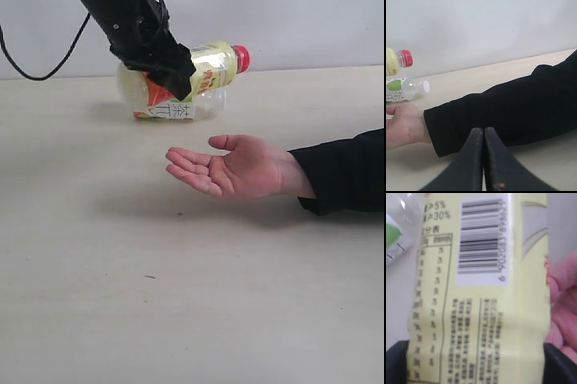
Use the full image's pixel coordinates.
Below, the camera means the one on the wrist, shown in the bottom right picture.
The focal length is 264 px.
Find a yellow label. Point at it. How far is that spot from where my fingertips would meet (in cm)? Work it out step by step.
Where the fingertips would meet: pixel (478, 361), depth: about 12.0 cm
Yellow label: pixel (476, 308), depth: about 8.7 cm
Ahead = object depth - fingertip depth = 8.7 - 12.0 = -3.3 cm
Right of the fingertips: about -0.1 cm
Down from the fingertips: about -2.6 cm
Distance = sqrt(ahead^2 + right^2 + down^2) = sqrt((-3.3)^2 + (-0.1)^2 + (-2.6)^2) = 4.2 cm
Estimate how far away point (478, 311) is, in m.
0.087
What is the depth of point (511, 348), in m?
0.087
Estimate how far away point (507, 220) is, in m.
0.092
